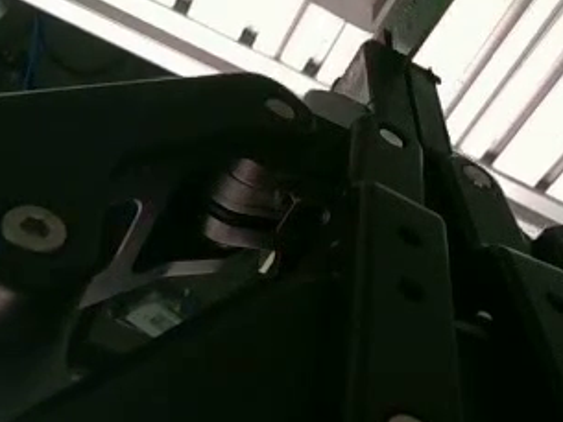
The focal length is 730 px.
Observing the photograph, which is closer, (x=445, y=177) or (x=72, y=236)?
(x=72, y=236)

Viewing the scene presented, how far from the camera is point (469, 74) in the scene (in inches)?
15.76

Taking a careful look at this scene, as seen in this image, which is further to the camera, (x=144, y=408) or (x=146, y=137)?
(x=146, y=137)

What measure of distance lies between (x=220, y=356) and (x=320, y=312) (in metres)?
0.015

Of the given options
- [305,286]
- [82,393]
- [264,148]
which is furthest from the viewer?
[264,148]

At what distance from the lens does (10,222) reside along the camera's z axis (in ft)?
0.247

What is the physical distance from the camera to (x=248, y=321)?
8.0 centimetres

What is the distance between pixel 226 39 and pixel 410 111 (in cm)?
28.2

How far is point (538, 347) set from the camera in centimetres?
8.5

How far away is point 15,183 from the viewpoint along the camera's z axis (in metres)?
0.079

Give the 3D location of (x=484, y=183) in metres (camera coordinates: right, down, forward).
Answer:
(0.036, -0.005, 0.128)

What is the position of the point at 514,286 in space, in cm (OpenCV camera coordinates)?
(3.0, 1.0, 9.5)

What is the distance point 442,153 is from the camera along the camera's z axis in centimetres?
13.2

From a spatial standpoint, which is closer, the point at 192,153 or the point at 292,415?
the point at 292,415

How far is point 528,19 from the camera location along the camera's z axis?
37.4 centimetres

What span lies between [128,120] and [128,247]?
0.057 feet

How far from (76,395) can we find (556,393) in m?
0.049

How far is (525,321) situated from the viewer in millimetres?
89

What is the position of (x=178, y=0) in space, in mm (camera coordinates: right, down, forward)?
(-57, -116, 399)

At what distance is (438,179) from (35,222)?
0.073 meters

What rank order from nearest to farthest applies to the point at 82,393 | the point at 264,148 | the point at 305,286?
the point at 82,393
the point at 305,286
the point at 264,148

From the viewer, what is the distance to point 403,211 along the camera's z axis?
0.321 feet
